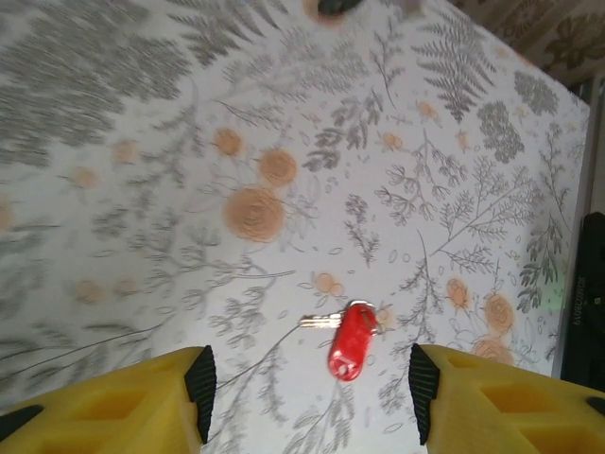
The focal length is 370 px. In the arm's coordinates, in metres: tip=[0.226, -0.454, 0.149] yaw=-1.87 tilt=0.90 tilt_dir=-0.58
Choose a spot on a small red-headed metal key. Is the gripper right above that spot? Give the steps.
Small red-headed metal key: at (348, 346)
Where the gripper would land: (236, 373)
Gap right in the image ≈ 0.069 m
Gap up in the image ≈ 0.016 m
Image right, in the arm's axes = (cos(yaw), sin(yaw)) = (cos(-1.87), sin(-1.87)) = (-0.295, -0.956)
Image up, in the arm's axes = (-sin(yaw), cos(yaw)) = (0.956, -0.295)
Move = gap right × image right + gap up × image up = 0.069 × (-0.295, -0.956) + 0.016 × (0.956, -0.295) = (-0.005, -0.071) m
Target = tip + move = (0.226, -0.454) + (-0.005, -0.071) = (0.221, -0.525) m
Distance to move = √((-0.005)² + (-0.071)²) = 0.071 m
Lined up (within 0.02 m)? 0.071 ≥ 0.02, so no
